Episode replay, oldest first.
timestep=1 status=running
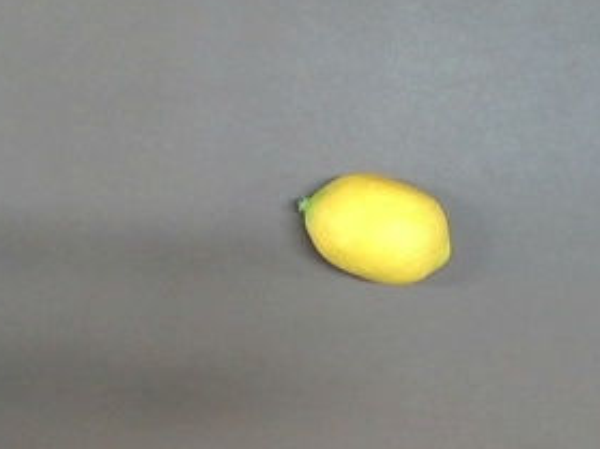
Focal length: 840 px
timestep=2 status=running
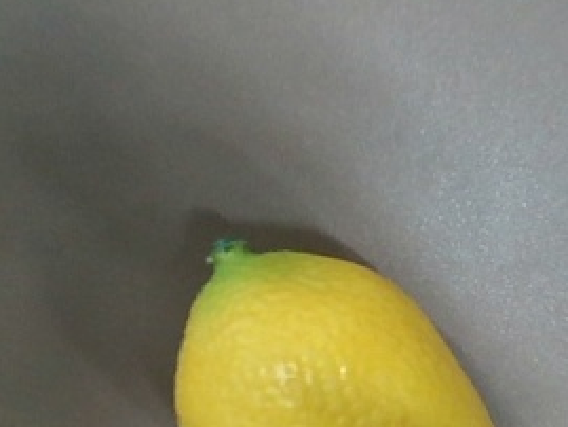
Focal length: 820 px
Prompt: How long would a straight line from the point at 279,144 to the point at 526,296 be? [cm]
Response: 7.1 centimetres.

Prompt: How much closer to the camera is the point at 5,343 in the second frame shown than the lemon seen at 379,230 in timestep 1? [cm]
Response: 27.5 centimetres.

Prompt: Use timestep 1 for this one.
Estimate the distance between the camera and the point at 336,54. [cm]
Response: 52.1 centimetres.

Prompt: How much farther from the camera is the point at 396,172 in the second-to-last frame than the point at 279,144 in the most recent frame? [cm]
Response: 32.9 centimetres.

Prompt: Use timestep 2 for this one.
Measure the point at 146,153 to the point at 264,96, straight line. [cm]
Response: 3.1 centimetres.

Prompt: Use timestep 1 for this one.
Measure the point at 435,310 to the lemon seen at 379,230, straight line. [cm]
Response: 8.4 centimetres.

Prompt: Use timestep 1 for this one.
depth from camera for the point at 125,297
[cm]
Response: 53.7 centimetres.

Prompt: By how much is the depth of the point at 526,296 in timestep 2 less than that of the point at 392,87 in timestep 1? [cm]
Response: 32.5 centimetres.

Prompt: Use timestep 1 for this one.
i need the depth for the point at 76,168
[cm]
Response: 53.2 centimetres.

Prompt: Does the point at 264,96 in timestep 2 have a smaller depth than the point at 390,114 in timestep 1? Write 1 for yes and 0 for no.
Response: 1

